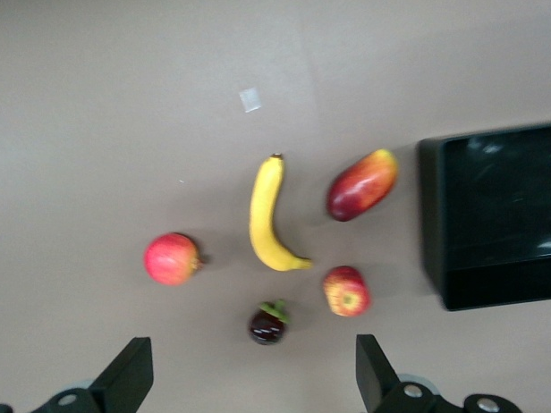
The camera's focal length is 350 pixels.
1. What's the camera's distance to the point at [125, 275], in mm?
579 mm from the camera.
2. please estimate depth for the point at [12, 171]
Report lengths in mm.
Roughly 537 mm.
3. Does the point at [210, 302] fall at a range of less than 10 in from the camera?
No
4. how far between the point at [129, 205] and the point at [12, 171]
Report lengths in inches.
About 7.2 in, straight-line.
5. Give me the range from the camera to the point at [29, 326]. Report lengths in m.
Roughly 0.608 m.
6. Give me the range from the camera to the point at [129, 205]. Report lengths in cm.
Around 54.8 cm.
